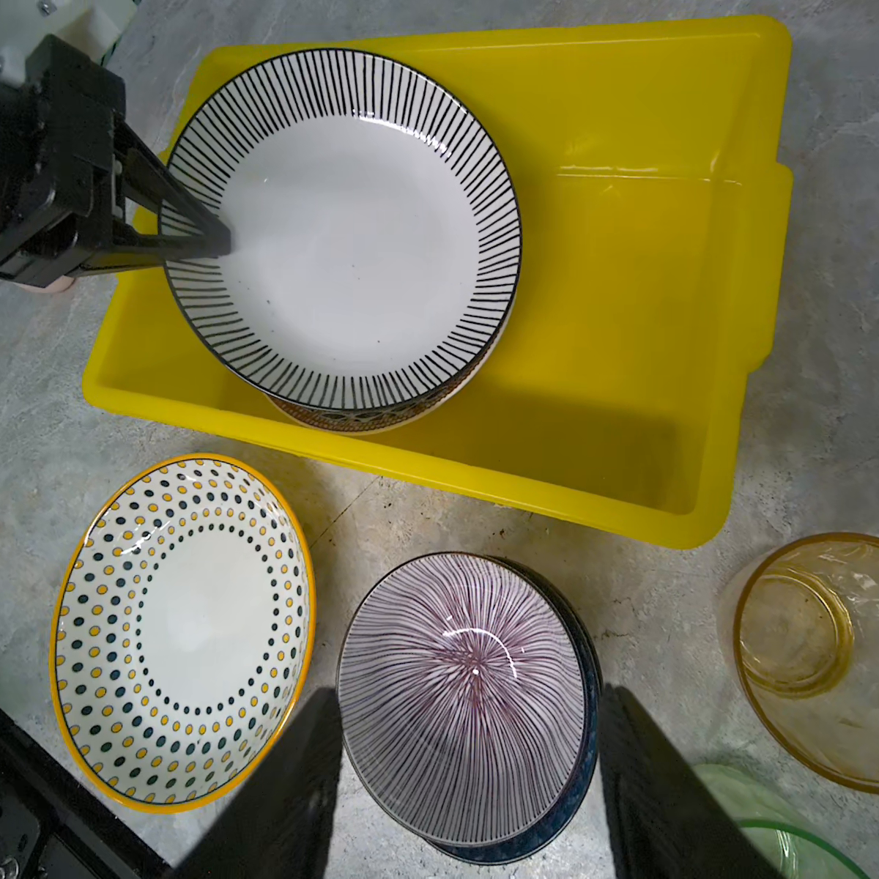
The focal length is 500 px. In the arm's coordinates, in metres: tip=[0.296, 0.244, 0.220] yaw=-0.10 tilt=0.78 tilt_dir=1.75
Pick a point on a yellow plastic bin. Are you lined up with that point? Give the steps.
Yellow plastic bin: at (630, 117)
Where the gripper would land, going straight down: (545, 636)
Offset right in the picture ≈ 0.063 m
Offset up in the picture ≈ 0.274 m
Picture right, in the arm's axes = (cos(yaw), sin(yaw)) = (cos(-0.10), sin(-0.10)) = (0.995, -0.100)
Picture up, in the arm's axes = (-sin(yaw), cos(yaw)) = (0.100, 0.995)
Move = offset right * picture right + offset up * picture up = 0.063 * (0.995, -0.100) + 0.274 * (0.100, 0.995) = (0.090, 0.266) m
Target = tip + move = (0.296, 0.244) + (0.090, 0.266) = (0.386, 0.510) m
Distance to move = sqrt(0.090^2 + 0.266^2) = 0.281 m
Lined up (within 0.02 m)? 0.281 >= 0.02, so no
